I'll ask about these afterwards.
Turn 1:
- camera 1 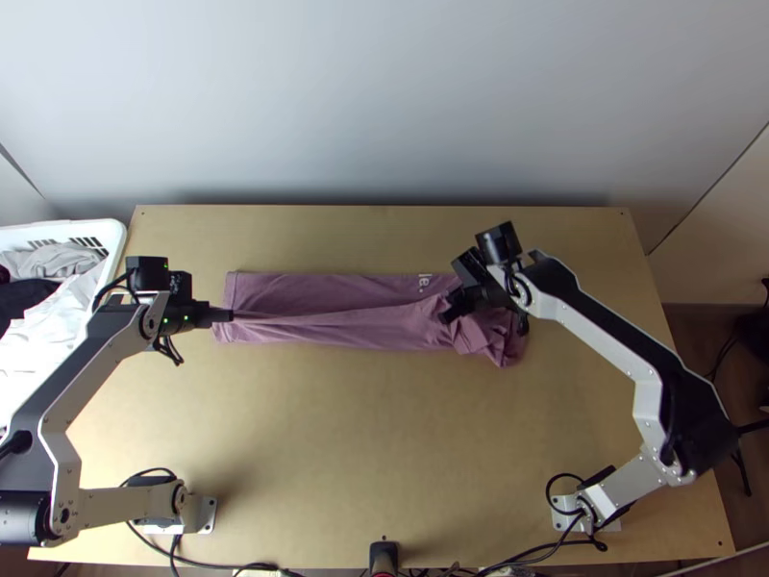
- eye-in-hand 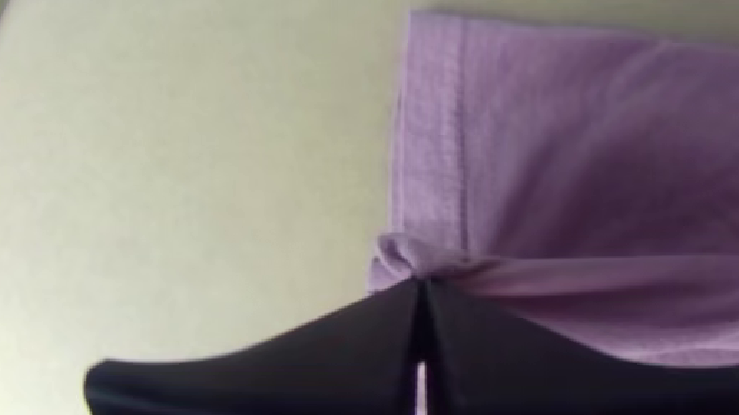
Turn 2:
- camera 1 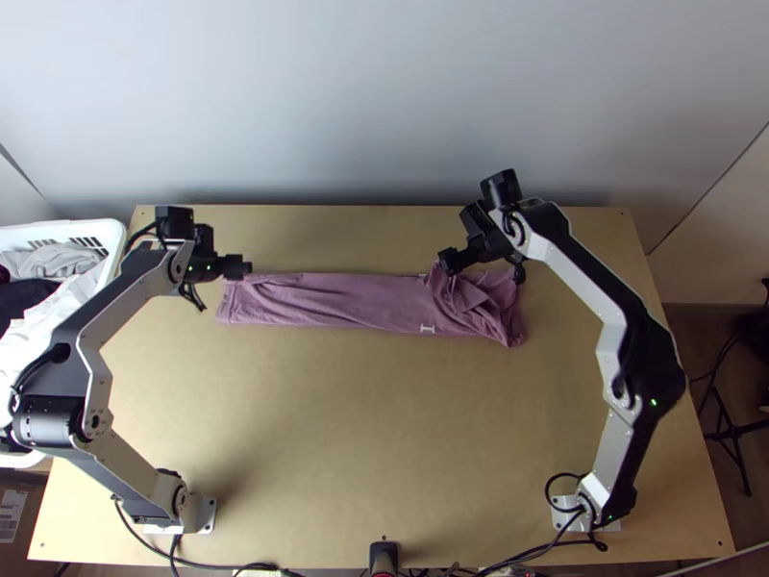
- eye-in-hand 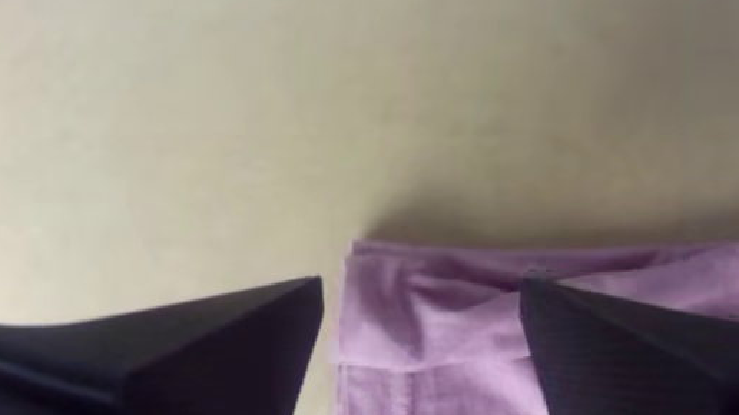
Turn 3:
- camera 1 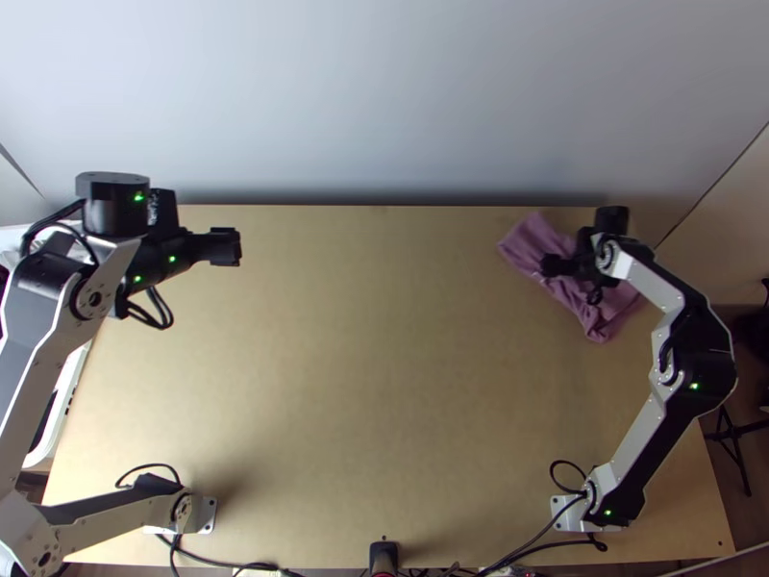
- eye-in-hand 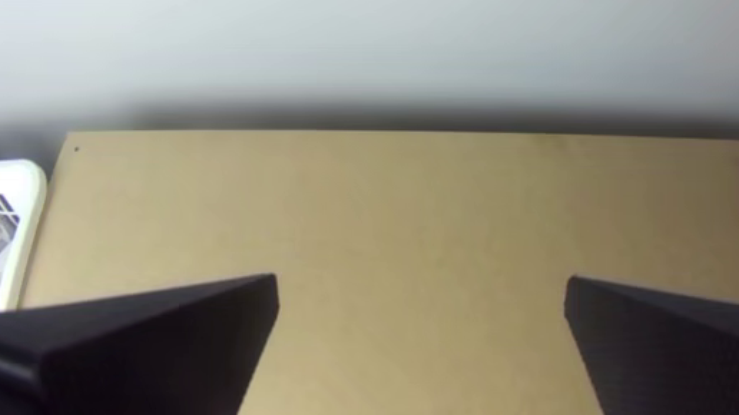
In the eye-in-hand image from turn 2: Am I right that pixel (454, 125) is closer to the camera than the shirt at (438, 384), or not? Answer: No
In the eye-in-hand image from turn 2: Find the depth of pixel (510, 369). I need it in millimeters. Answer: 171mm
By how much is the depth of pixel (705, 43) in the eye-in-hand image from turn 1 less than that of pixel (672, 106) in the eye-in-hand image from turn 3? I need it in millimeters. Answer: 472mm
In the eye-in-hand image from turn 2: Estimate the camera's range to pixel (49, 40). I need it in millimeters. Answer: 228mm
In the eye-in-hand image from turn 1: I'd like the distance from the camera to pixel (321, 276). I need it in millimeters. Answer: 188mm
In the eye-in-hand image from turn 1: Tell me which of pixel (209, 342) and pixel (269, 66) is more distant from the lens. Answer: Pixel (269, 66)
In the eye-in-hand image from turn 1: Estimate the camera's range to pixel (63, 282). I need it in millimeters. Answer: 191mm
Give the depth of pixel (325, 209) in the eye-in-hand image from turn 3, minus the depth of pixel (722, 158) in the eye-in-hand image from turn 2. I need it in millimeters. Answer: 301mm
